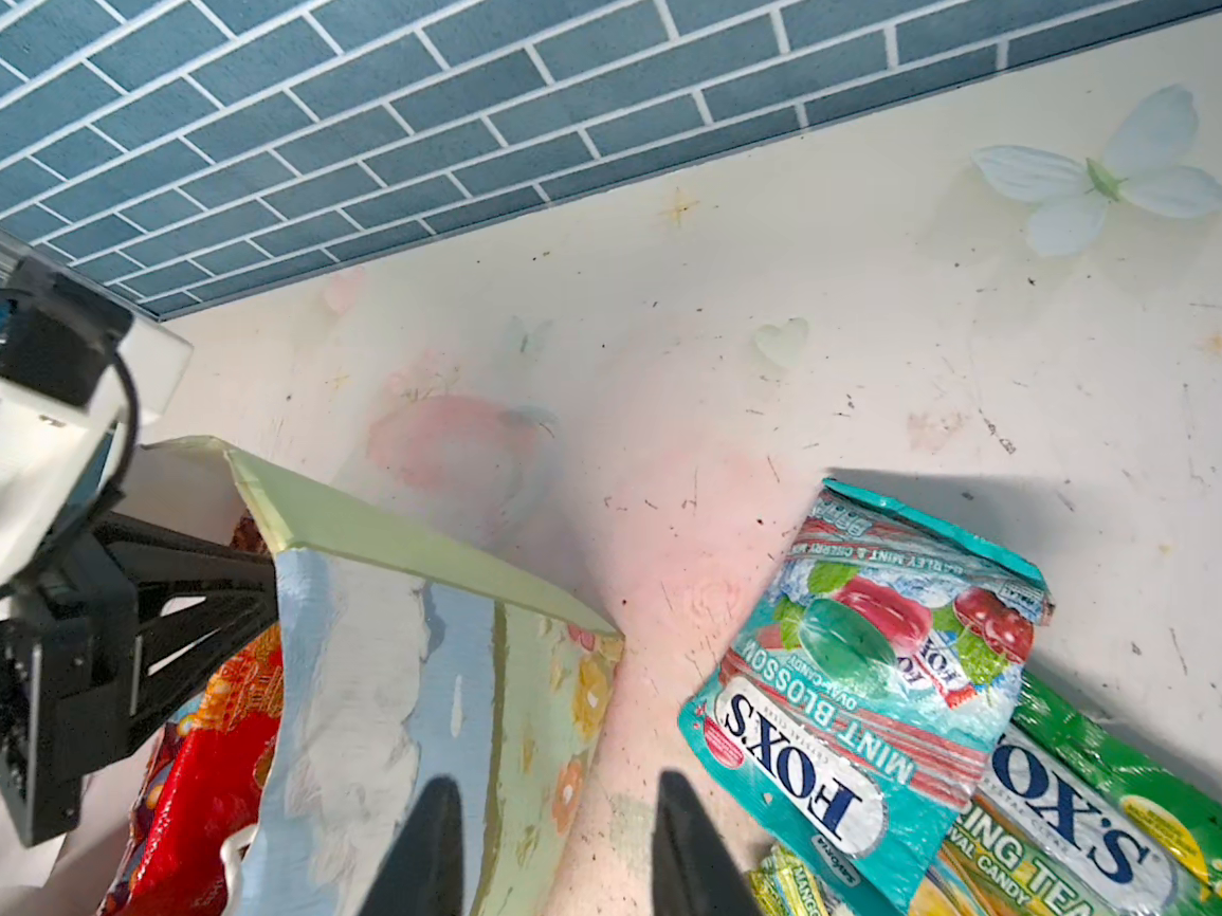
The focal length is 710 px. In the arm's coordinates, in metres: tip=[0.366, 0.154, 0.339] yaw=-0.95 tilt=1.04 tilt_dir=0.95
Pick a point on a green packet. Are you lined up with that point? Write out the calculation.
Green packet: pixel (1094, 867)
Going straight down, the gripper lands at: (847, 807)
Offset right in the image ≈ 0.088 m
Offset up in the image ≈ -0.018 m
Image right, in the arm's axes = (cos(yaw), sin(yaw)) = (cos(-0.95), sin(-0.95)) = (0.582, -0.813)
Image up, in the arm's axes = (-sin(yaw), cos(yaw)) = (0.813, 0.582)
Move = offset right × image right + offset up × image up = 0.088 × (0.582, -0.813) + (-0.018) × (0.813, 0.582) = (0.037, -0.082) m
Goal = tip + move = (0.366, 0.154) + (0.037, -0.082) = (0.403, 0.072) m
Distance to move = √(0.037² + (-0.082)²) = 0.090 m
Lined up (within 0.02 m)? 0.090 ≥ 0.02, so no
